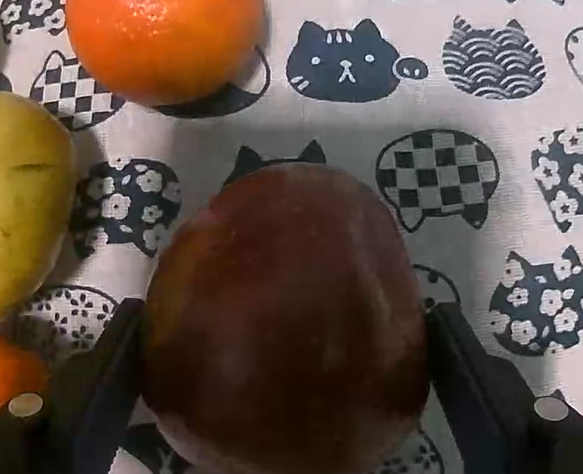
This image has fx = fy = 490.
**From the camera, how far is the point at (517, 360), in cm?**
About 13.6 cm.

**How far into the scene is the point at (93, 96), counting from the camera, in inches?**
About 6.2 in.

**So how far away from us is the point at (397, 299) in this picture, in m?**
About 0.096 m.

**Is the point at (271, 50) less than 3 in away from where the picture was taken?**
No.

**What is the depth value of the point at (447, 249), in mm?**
About 146 mm.

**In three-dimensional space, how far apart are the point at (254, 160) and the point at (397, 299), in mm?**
About 77 mm.

